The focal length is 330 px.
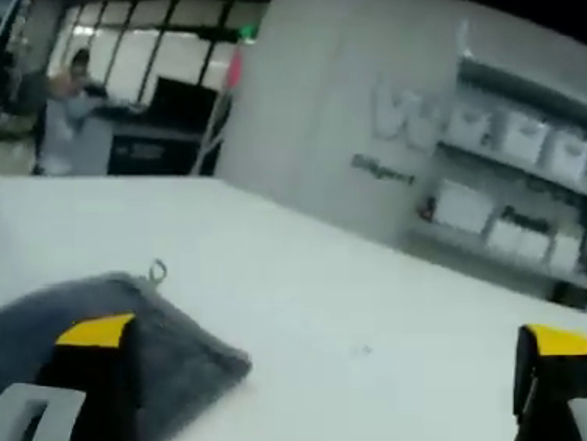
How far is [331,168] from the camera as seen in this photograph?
2693mm

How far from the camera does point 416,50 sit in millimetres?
2323

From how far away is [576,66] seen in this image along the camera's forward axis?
1789mm

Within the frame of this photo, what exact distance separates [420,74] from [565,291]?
7.323 feet

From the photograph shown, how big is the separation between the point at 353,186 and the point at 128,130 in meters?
1.78

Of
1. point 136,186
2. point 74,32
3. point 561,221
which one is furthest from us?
point 74,32

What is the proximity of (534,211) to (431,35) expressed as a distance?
1.69m

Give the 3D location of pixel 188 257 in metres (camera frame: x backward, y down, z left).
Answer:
(-0.519, 0.062, 0.171)

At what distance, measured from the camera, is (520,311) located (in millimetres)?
668

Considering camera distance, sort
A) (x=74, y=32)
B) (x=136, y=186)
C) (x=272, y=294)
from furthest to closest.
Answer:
(x=74, y=32)
(x=136, y=186)
(x=272, y=294)

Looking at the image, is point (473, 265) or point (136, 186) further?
point (473, 265)

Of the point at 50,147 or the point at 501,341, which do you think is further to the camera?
the point at 50,147

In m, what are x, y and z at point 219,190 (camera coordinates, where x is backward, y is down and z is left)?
(-1.020, -0.092, 0.233)

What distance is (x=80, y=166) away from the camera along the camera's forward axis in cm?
201.6

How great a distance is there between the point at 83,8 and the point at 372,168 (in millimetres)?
6116

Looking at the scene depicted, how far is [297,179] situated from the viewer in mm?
2754

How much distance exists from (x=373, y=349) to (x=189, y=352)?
25.2cm

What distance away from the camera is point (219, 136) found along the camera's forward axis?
8.955ft

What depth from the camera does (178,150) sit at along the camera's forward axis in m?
2.57

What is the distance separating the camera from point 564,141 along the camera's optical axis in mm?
1463

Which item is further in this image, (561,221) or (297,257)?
(561,221)

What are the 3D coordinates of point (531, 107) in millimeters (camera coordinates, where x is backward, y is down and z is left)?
(-1990, -833, -1858)

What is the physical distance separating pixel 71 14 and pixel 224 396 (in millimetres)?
7220
